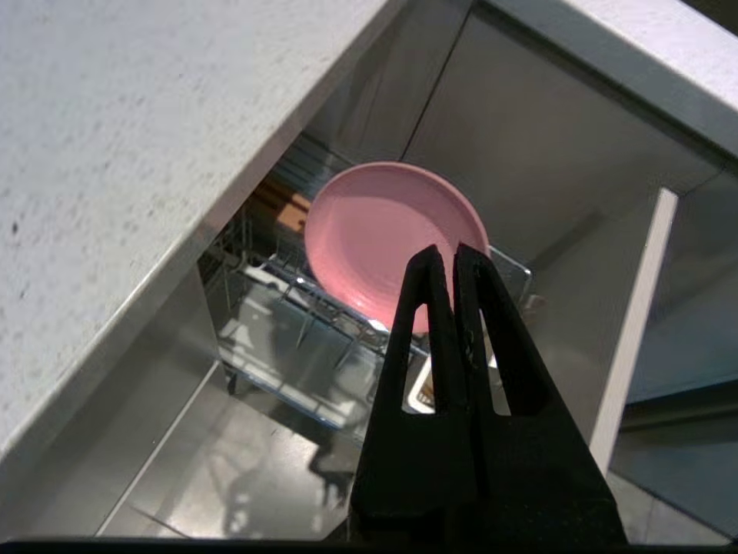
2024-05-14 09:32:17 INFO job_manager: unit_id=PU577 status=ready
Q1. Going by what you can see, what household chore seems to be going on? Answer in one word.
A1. Dishwashing

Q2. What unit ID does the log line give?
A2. The log line gives the unit ID as PU577.

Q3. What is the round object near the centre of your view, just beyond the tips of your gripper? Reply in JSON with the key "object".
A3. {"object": "pink plate"}

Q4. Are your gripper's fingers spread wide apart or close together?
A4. Your gripper's fingers are close together.

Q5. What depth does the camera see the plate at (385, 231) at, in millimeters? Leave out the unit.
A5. 596

